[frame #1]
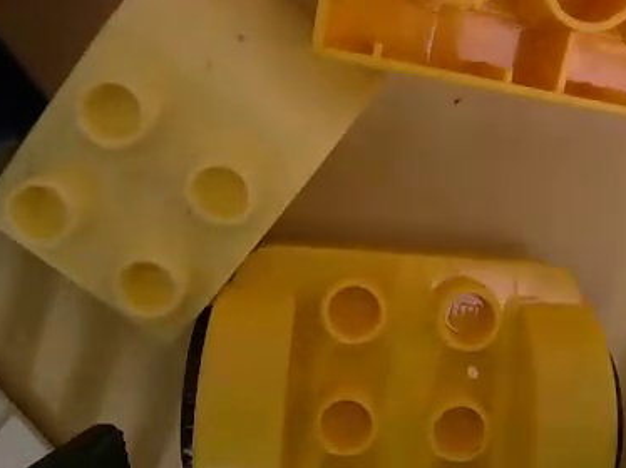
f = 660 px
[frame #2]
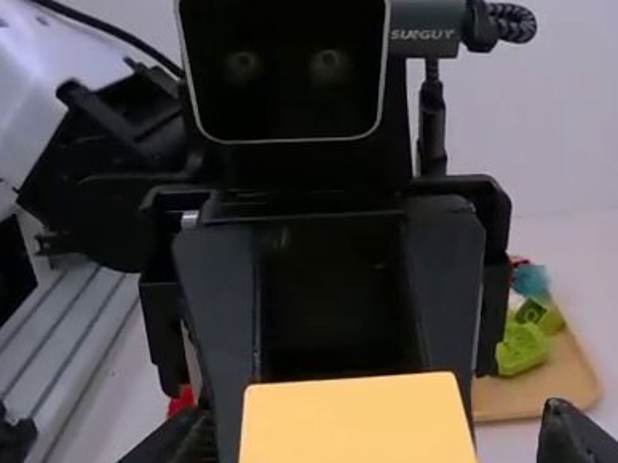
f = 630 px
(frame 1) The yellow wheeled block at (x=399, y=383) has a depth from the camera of 9 cm.
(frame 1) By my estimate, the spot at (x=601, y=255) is 11 cm from the camera.
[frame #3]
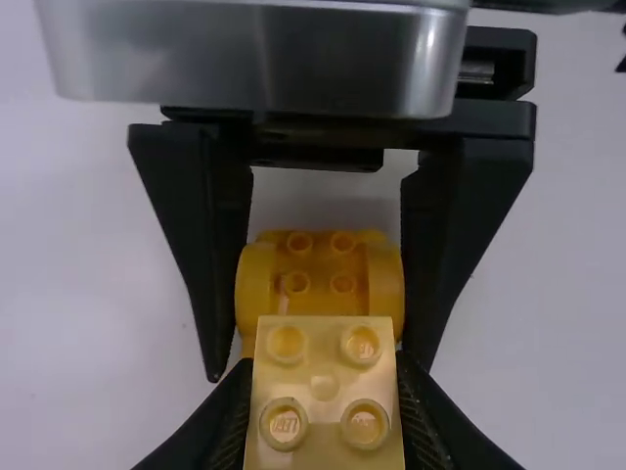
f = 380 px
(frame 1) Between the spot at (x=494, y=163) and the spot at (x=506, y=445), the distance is 4 cm.
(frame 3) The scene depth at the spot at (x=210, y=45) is 5 cm.
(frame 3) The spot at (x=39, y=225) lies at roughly 17 cm from the camera.
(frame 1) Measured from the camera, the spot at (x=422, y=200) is 11 cm away.
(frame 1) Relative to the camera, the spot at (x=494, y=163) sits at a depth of 11 cm.
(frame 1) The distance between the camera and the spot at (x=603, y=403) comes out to 8 cm.
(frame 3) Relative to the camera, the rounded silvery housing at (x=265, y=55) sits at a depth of 5 cm.
